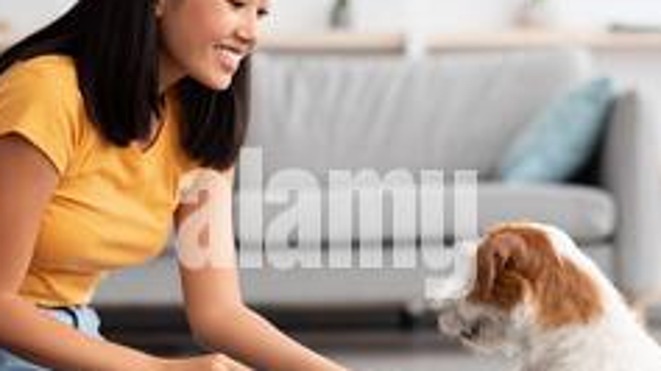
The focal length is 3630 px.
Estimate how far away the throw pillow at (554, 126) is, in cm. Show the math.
Edges: (504, 182), (609, 78)
True size ≈ 40.6 cm
Size in pixels = √((609 - 504)² + (182 - 78)²) = 148 px
Depth = focal length × true size / size in pixels = 3630 × 40.6 / 148 = 995.8 cm
